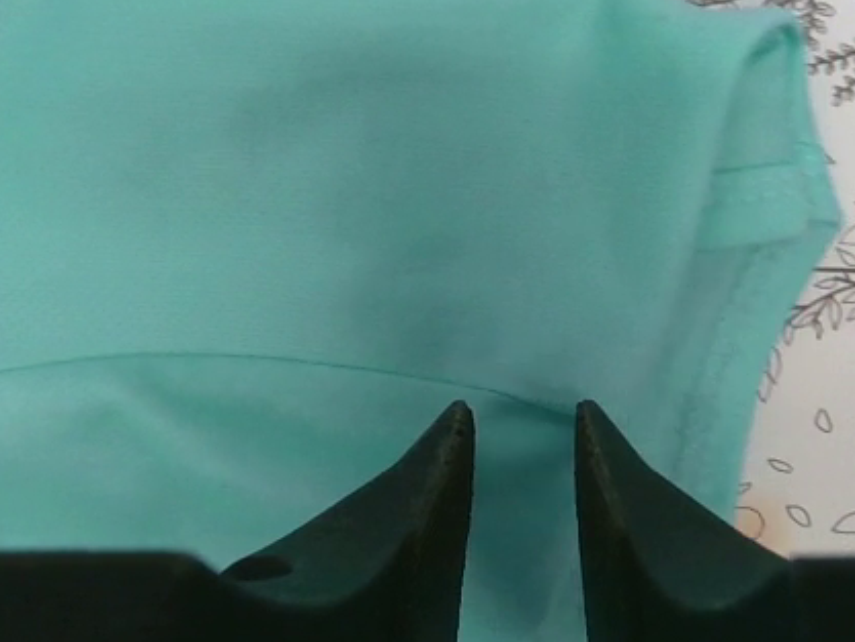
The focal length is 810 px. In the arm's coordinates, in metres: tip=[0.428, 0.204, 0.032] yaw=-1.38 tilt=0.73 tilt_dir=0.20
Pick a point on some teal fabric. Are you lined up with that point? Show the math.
Teal fabric: at (216, 220)
Where the gripper would land if it went straight down: (523, 401)
Offset right in the picture ≈ -0.060 m
Offset up in the picture ≈ 0.036 m
Picture right, in the arm's axes = (cos(yaw), sin(yaw)) = (cos(-1.38), sin(-1.38)) = (0.190, -0.982)
Picture up, in the arm's axes = (-sin(yaw), cos(yaw)) = (0.982, 0.190)
Move = offset right × picture right + offset up × picture up = -0.060 × (0.190, -0.982) + 0.036 × (0.982, 0.190) = (0.024, 0.066) m
New position = tip + move = (0.428, 0.204) + (0.024, 0.066) = (0.452, 0.270) m
Length of the move = √(0.024² + 0.066²) = 0.070 m
Lined up (within 0.02 m)? 0.070 ≥ 0.02, so no
